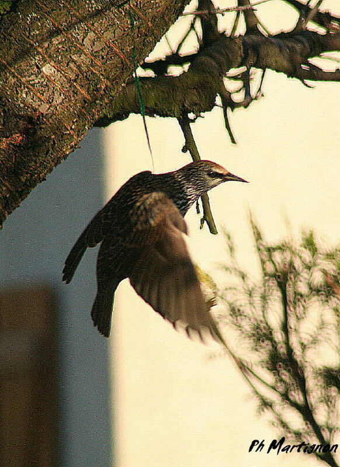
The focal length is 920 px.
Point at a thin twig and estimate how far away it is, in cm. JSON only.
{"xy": [197, 157], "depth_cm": 85.1}
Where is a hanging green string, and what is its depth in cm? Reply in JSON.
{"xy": [139, 89], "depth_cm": 74.3}
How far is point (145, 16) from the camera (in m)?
0.721
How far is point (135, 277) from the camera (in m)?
0.773
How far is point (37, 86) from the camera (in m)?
0.671
